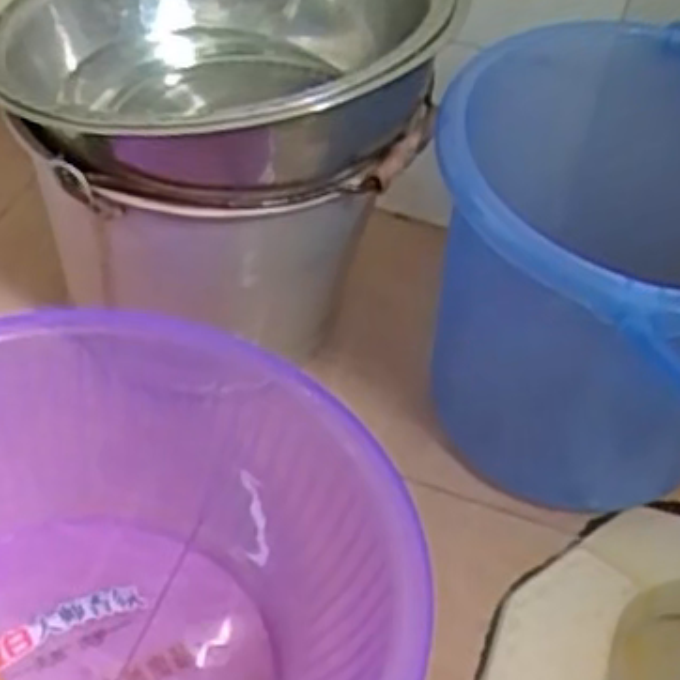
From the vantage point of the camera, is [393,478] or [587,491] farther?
[587,491]

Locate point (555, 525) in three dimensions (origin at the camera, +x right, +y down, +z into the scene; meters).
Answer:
(0.172, 0.148, 0.922)

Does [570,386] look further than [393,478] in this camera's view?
Yes

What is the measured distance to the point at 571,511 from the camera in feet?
3.05

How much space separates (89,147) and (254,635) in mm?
355

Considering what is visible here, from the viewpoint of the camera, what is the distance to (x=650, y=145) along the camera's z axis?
954 mm

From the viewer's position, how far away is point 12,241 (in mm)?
1150

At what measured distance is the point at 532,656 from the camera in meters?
0.83

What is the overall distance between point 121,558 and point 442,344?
0.975 ft

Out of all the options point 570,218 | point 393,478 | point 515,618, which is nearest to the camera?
point 393,478

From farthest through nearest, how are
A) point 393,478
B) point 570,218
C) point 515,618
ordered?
point 570,218
point 515,618
point 393,478

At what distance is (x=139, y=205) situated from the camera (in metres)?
0.77

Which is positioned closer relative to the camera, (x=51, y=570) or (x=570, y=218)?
(x=51, y=570)

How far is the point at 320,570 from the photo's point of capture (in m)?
0.80

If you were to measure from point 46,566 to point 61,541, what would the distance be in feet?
0.07

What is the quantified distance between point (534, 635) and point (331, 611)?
16.1 centimetres

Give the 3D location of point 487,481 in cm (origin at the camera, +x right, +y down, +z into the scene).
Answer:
(12.1, 11.6, 94.6)

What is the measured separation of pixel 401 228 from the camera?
1.09 m

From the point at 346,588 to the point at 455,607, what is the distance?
12.2 centimetres

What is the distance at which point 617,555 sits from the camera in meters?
0.92

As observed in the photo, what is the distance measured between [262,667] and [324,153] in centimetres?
36.2

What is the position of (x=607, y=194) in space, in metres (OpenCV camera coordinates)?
(0.227, -0.123, 0.979)

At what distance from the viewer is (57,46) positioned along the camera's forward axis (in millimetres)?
848
